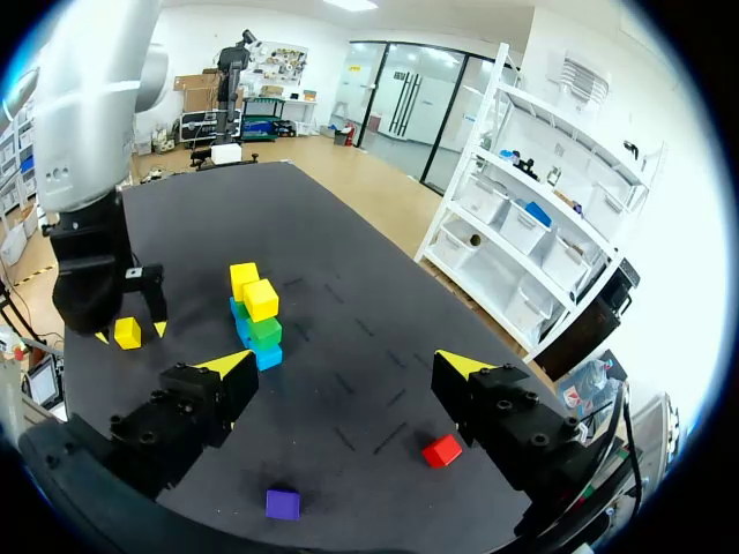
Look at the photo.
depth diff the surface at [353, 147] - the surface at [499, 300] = 248 cm.
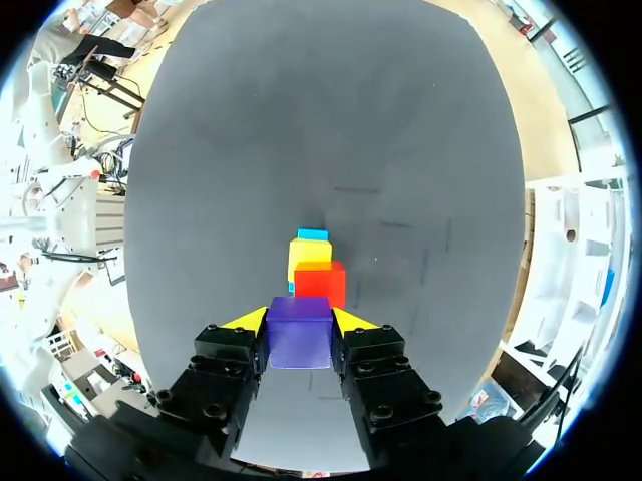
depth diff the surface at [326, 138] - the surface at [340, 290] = 11 cm.
